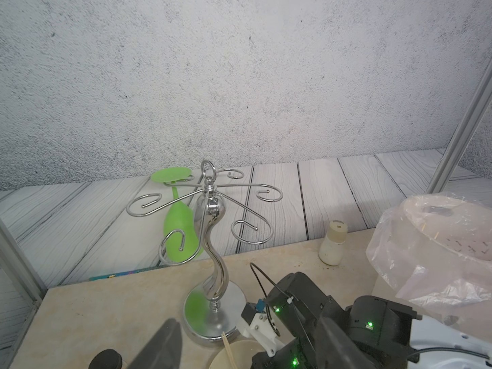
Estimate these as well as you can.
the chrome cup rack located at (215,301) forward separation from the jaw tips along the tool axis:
11in
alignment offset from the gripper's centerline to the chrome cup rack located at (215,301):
Left 2in and down 12in
